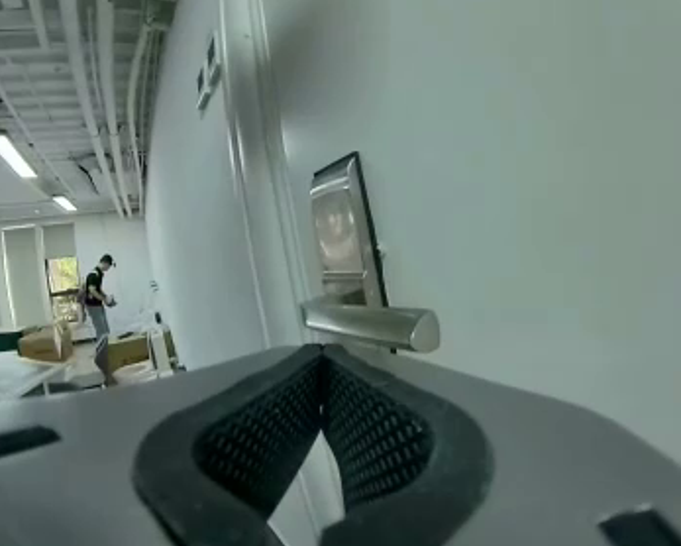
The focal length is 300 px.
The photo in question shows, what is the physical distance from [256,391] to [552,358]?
0.518 feet

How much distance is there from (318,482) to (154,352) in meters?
2.890

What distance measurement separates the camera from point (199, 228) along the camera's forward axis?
2.657 feet

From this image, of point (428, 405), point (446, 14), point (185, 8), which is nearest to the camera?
point (428, 405)

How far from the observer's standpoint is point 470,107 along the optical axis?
14.9 centimetres

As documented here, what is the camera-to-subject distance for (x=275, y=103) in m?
0.321

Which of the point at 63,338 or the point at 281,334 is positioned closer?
the point at 281,334

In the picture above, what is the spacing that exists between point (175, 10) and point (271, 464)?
1.549 metres

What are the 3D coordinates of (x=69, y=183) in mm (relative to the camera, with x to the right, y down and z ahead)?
(-3809, -1060, 3115)

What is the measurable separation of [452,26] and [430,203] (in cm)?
11.6

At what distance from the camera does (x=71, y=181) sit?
10.113ft

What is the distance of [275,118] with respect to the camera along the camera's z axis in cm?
32.7

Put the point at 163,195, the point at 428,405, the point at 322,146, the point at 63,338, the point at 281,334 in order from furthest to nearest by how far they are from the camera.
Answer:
the point at 63,338
the point at 163,195
the point at 281,334
the point at 322,146
the point at 428,405

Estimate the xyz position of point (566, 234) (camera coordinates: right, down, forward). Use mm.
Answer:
(114, -15, 130)

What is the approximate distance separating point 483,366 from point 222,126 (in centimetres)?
55.5

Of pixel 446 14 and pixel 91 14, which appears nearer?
pixel 446 14

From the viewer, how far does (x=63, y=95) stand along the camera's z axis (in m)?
1.536

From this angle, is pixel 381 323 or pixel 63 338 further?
pixel 63 338

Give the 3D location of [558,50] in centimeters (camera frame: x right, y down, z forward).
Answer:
(11.0, -10.3, 10.0)

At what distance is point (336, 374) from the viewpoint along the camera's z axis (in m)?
0.103

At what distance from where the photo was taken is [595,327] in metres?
0.128

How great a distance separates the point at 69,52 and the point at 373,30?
174.4cm

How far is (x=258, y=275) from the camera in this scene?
15.78 inches
